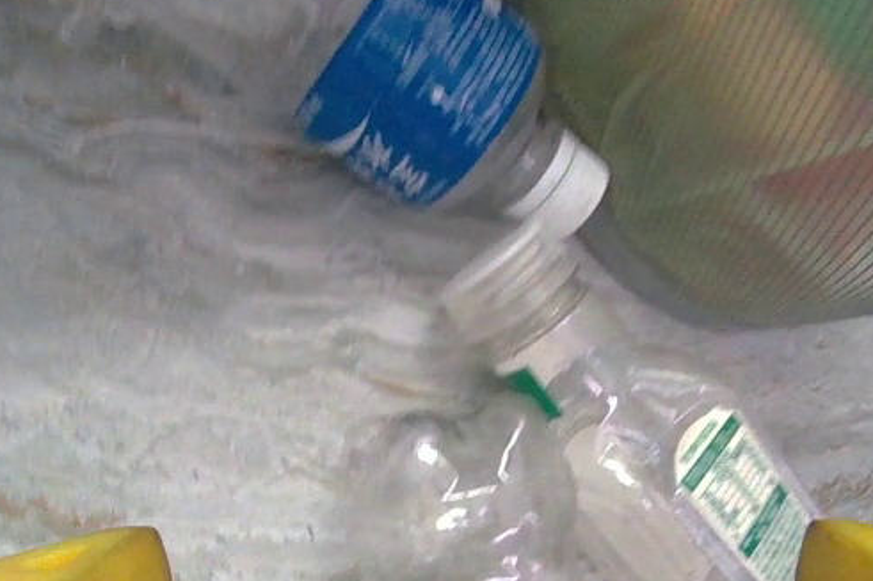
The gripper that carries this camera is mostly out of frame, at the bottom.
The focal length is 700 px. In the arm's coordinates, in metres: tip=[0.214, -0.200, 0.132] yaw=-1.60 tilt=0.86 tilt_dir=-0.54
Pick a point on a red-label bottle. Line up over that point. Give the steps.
Red-label bottle: pixel (470, 533)
Where the gripper would land: (268, 531)
Offset right in the picture ≈ 0.037 m
Offset up in the picture ≈ 0.000 m
Picture right, in the arm's axes = (cos(yaw), sin(yaw)) = (cos(-1.60), sin(-1.60)) = (-0.029, -1.000)
Picture up, in the arm's axes = (-sin(yaw), cos(yaw)) = (1.000, -0.029)
Move = offset right × picture right + offset up × picture up = 0.037 × (-0.029, -1.000) + 0.000 × (1.000, -0.029) = (-0.001, -0.037) m
Goal = tip + move = (0.214, -0.200) + (-0.001, -0.037) = (0.213, -0.237) m
Length of the move = √((-0.001)² + (-0.037)²) = 0.037 m
Lined up before moving (within 0.02 m)? 0.037 ≥ 0.02, so no
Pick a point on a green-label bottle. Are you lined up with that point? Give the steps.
Green-label bottle: pixel (701, 496)
Where the gripper would land: (268, 531)
Offset right in the picture ≈ 0.104 m
Offset up in the picture ≈ 0.009 m
Picture right, in the arm's axes = (cos(yaw), sin(yaw)) = (cos(-1.60), sin(-1.60)) = (-0.029, -1.000)
Picture up, in the arm's axes = (-sin(yaw), cos(yaw)) = (1.000, -0.029)
Move = offset right × picture right + offset up × picture up = 0.104 × (-0.029, -1.000) + 0.009 × (1.000, -0.029) = (0.006, -0.104) m
Goal = tip + move = (0.214, -0.200) + (0.006, -0.104) = (0.220, -0.304) m
Length of the move = √(0.006² + (-0.104)²) = 0.104 m
Lined up (within 0.02 m)? 0.104 ≥ 0.02, so no
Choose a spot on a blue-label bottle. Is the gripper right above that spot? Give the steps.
Blue-label bottle: pixel (427, 77)
Where the gripper would land: (268, 531)
Offset right in the picture ≈ 0.015 m
Offset up in the picture ≈ 0.109 m
Picture right, in the arm's axes = (cos(yaw), sin(yaw)) = (cos(-1.60), sin(-1.60)) = (-0.029, -1.000)
Picture up, in the arm's axes = (-sin(yaw), cos(yaw)) = (1.000, -0.029)
Move = offset right × picture right + offset up × picture up = 0.015 × (-0.029, -1.000) + 0.109 × (1.000, -0.029) = (0.109, -0.018) m
Goal = tip + move = (0.214, -0.200) + (0.109, -0.018) = (0.323, -0.218) m
Length of the move = √(0.109² + (-0.018)²) = 0.110 m
Lined up (within 0.02 m)? 0.110 ≥ 0.02, so no
